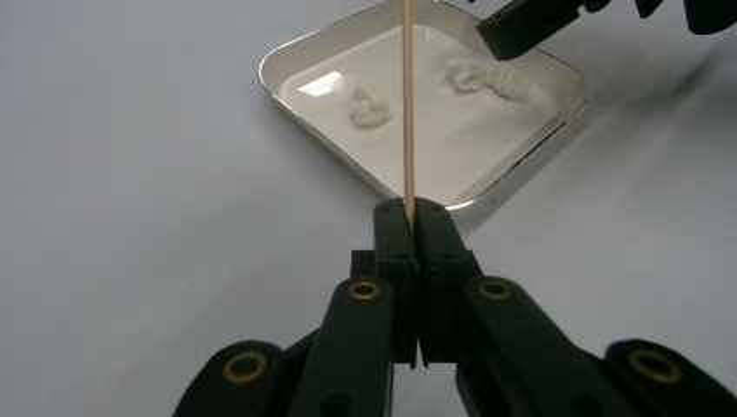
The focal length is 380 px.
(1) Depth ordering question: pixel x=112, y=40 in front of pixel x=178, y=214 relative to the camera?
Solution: No
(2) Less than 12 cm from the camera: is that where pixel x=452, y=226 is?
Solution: Yes
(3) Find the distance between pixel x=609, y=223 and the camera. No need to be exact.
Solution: 18 cm
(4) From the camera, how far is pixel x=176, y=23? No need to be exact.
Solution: 27 cm
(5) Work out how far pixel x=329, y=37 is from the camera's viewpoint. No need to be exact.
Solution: 24 cm
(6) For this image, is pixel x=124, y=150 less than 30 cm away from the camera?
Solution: Yes
